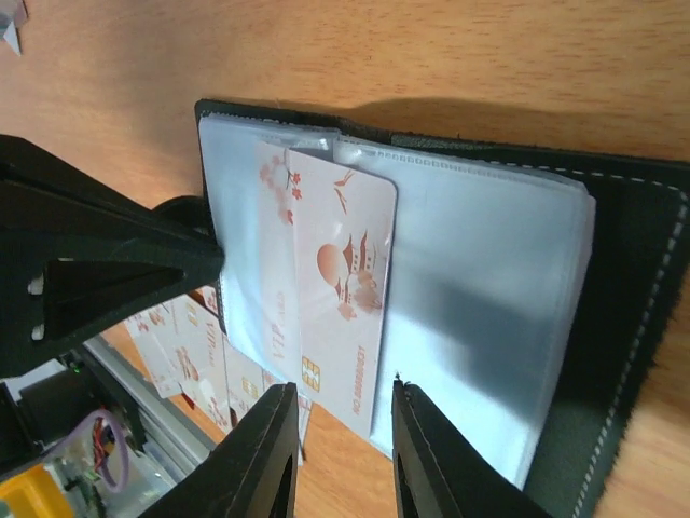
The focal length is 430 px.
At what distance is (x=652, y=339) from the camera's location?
0.08m

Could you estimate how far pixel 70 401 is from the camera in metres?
0.42

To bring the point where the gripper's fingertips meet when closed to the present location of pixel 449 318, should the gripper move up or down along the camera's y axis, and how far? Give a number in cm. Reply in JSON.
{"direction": "up", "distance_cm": 1.9}

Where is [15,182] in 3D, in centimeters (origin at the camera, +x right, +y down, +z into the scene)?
(-9.4, -2.1, 12.1)

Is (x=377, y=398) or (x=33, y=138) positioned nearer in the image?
(x=377, y=398)

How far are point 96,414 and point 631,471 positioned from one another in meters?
0.46

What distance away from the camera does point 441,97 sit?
0.10 metres

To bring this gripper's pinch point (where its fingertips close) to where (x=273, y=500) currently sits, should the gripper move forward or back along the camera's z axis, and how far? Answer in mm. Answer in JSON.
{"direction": "back", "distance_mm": 18}

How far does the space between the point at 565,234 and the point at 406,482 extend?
2.22 inches

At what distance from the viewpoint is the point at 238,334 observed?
17.5cm

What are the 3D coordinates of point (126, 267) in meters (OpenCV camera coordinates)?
(-0.084, 0.004, 0.164)

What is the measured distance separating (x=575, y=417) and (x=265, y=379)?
13.6 centimetres

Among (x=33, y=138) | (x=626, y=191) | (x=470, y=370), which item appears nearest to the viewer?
(x=626, y=191)

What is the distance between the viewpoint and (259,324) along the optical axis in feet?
0.52

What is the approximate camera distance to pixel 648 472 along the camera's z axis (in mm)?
91

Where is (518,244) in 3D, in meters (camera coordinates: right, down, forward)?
(0.033, -0.002, 0.080)

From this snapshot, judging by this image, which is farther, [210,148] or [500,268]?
[210,148]

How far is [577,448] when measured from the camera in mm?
93

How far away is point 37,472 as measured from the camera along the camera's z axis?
818 mm

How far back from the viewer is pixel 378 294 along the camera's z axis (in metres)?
0.11

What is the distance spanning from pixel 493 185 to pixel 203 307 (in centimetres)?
17.2

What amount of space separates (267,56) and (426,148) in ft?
0.22

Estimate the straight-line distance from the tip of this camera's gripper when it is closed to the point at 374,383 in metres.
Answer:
0.03

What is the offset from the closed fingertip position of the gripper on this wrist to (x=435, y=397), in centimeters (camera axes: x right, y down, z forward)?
(2.3, 0.2, 1.3)

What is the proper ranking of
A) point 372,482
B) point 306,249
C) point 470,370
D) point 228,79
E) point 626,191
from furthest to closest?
point 372,482
point 228,79
point 306,249
point 470,370
point 626,191

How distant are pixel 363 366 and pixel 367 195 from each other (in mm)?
51

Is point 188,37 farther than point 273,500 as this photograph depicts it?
Yes
